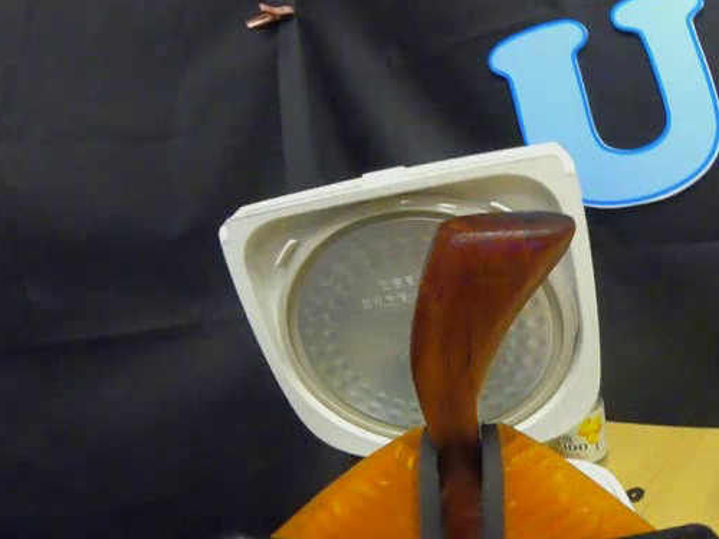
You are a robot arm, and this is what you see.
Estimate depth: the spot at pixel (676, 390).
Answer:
51.9 cm
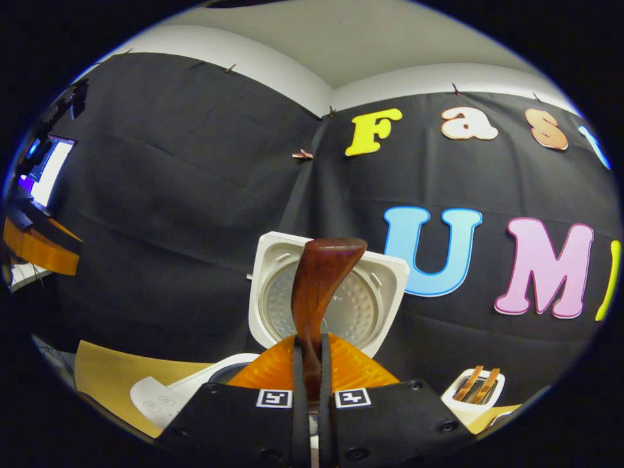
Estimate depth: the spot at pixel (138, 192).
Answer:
69.0 cm
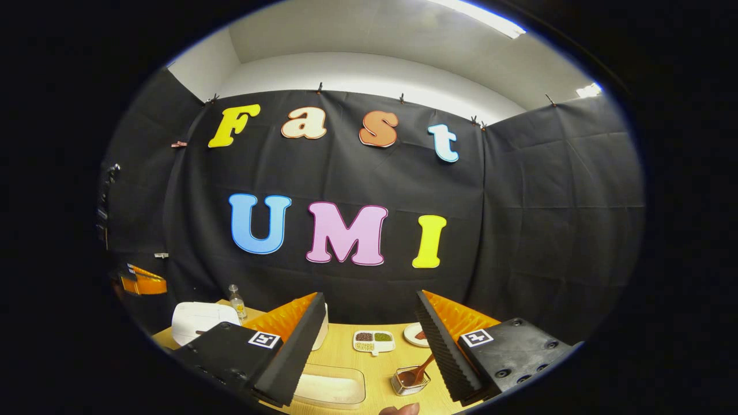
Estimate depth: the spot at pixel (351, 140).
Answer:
87.8 cm
